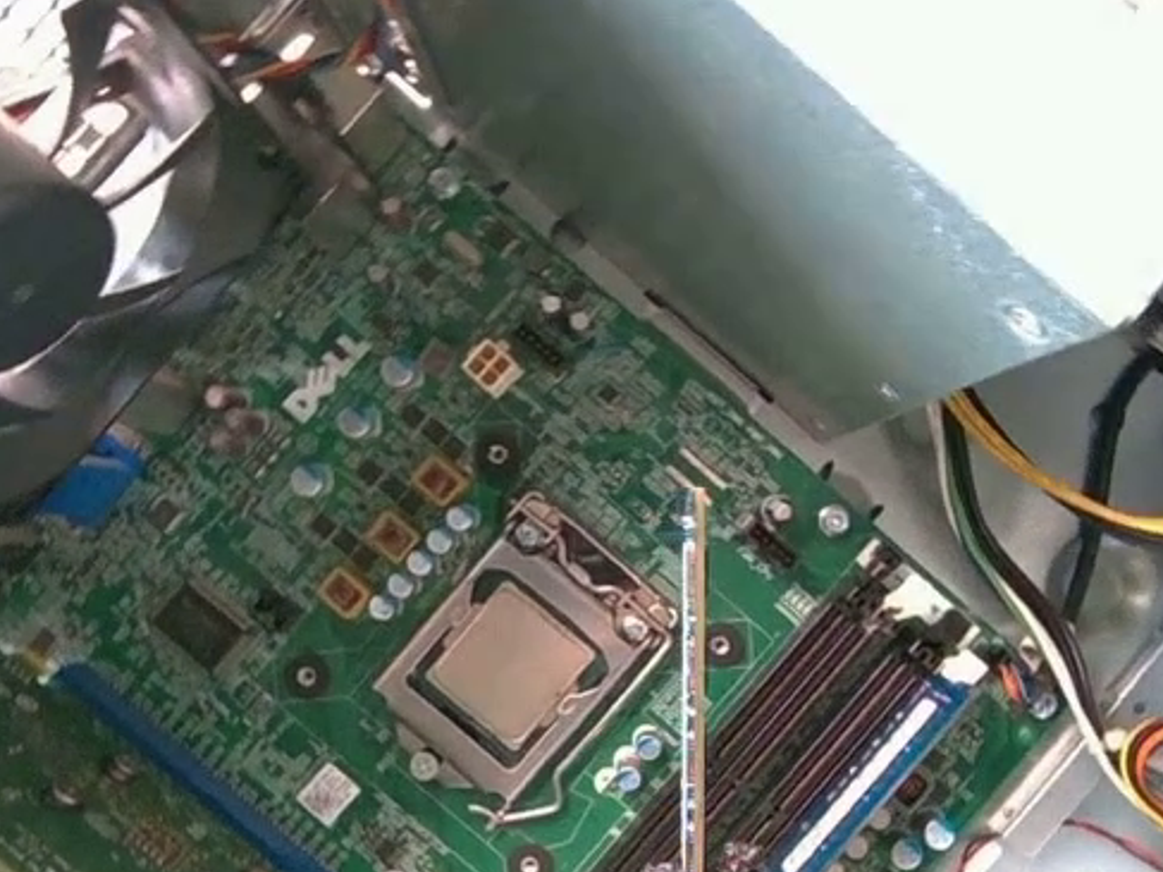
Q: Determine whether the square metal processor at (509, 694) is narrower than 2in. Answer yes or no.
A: yes
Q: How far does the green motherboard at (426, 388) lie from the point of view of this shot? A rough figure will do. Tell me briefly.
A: 10in.
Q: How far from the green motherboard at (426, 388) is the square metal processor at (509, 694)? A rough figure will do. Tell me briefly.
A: Looks like 3in.
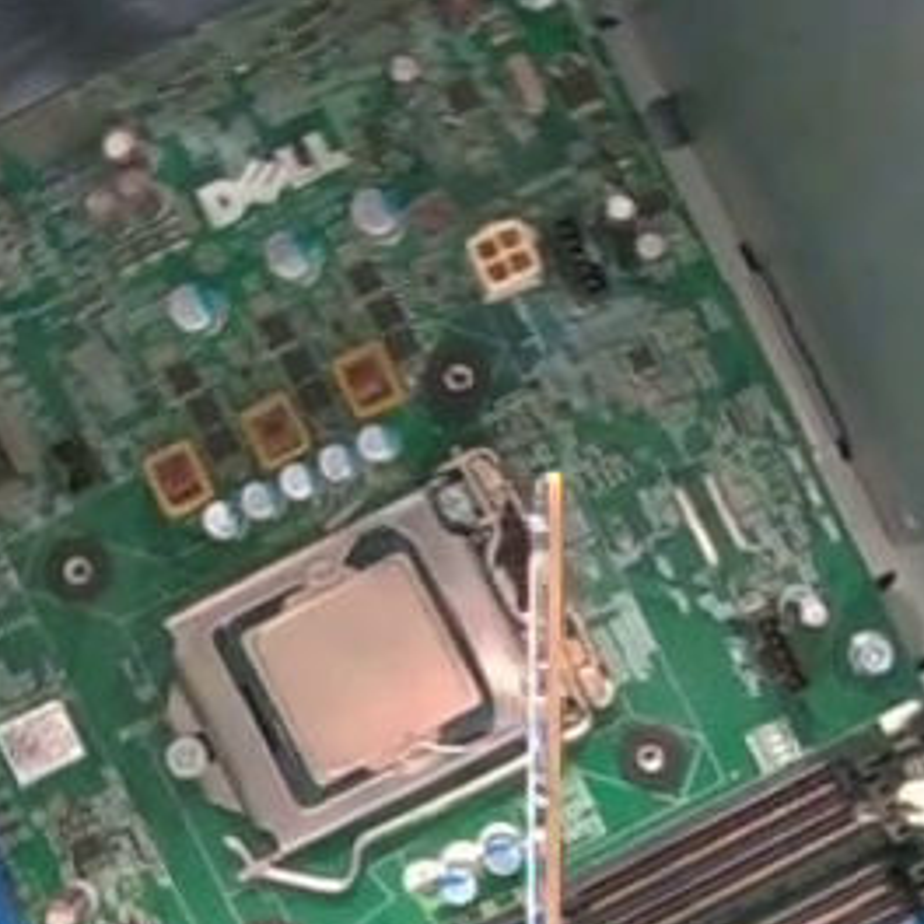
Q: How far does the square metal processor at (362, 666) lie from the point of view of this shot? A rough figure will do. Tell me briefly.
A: 9in.
